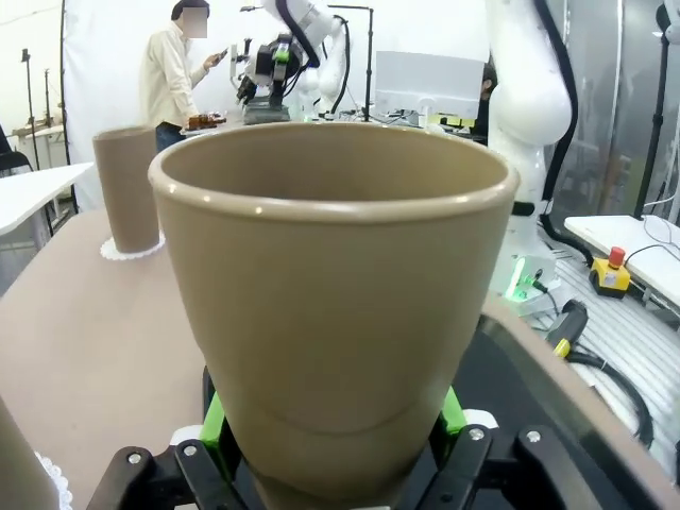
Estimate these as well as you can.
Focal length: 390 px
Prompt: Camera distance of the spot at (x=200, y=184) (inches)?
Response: 3.6 in

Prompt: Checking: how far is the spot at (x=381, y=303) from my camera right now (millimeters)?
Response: 57 mm

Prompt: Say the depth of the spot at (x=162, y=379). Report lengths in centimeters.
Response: 27.6 cm

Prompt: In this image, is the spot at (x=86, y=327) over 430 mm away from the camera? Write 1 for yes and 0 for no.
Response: 0

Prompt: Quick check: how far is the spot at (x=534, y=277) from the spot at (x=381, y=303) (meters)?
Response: 0.693 m

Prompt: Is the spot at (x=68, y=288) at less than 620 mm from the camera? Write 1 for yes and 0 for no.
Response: 1

